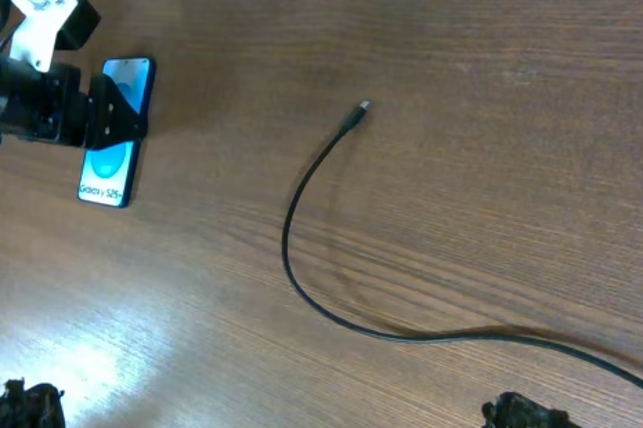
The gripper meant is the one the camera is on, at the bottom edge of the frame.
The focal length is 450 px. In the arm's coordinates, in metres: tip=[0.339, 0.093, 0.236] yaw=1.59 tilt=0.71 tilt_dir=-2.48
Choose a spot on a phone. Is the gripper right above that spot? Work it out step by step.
Phone: pixel (111, 163)
Going straight down, the gripper lands at: (443, 335)
Gap right in the picture ≈ -0.326 m
Gap up in the picture ≈ 0.168 m
Picture right, in the arm's axes = (cos(yaw), sin(yaw)) = (cos(1.59), sin(1.59)) = (-0.019, 1.000)
Picture up, in the arm's axes = (-sin(yaw), cos(yaw)) = (-1.000, -0.019)
Move = gap right × picture right + gap up × picture up = -0.326 × (-0.019, 1.000) + 0.168 × (-1.000, -0.019) = (-0.162, -0.329) m
Target = tip + move = (0.339, 0.093) + (-0.162, -0.329) = (0.177, -0.236) m
Distance to move = √((-0.162)² + (-0.329)²) = 0.367 m
Lined up (within 0.02 m)? 0.367 ≥ 0.02, so no
